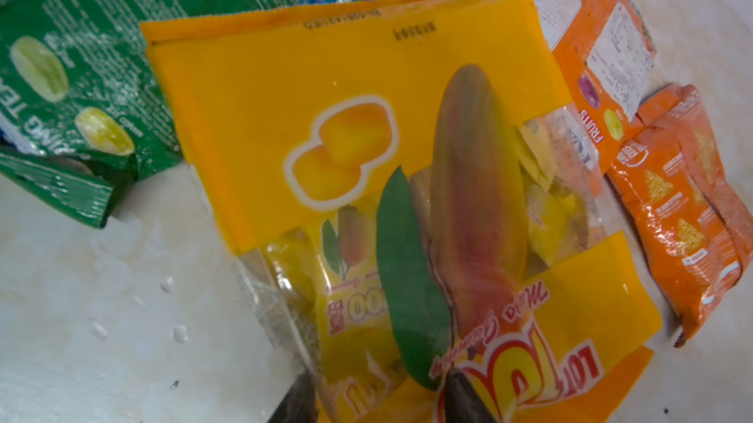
Prompt: Would it be wrong to say the gripper is to the right of the green packet located at [47, 71] in the wrist camera image?
Response: No.

Prompt: Suppose the green packet located at [47, 71] stays put and the gripper edges right from the camera's view. Does the gap between them shrink?
Response: No.

Prompt: If the two objects were actually the same size, which would look smaller in the image, the orange chip packet located at [698, 230] or the green packet located at [47, 71]?
Response: The orange chip packet.

Prompt: Suppose someone stood far beyond both objects, looking straight back toward the camera. Which would be farther from them, the green packet located at [47, 71] or the orange chip packet located at [698, 230]?
Response: The green packet.

Prompt: Which side of the orange chip packet located at [698, 230] is its far side from the gripper, right or left, as the camera sees it?
Response: Right.

